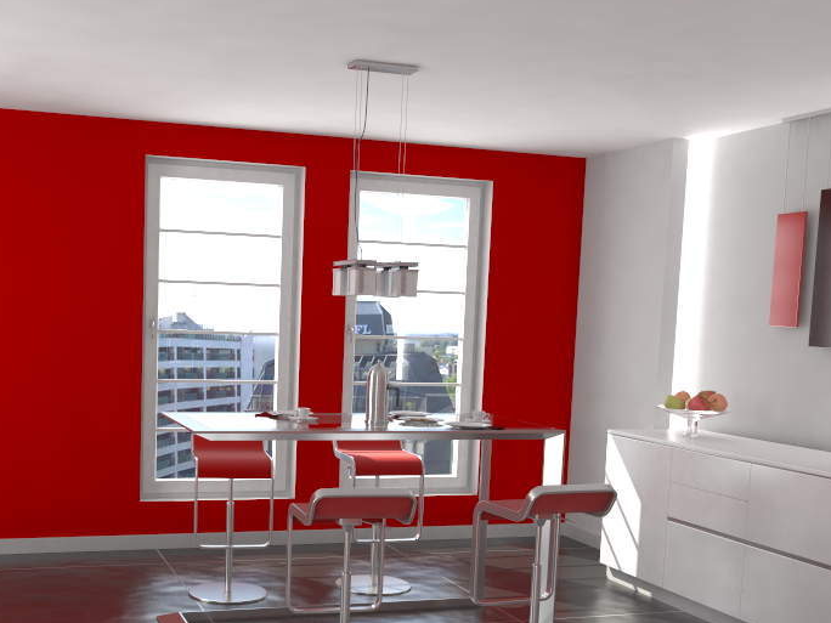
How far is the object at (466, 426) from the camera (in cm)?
484.8
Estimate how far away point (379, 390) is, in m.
4.908
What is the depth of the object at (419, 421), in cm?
502.6
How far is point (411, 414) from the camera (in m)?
5.316
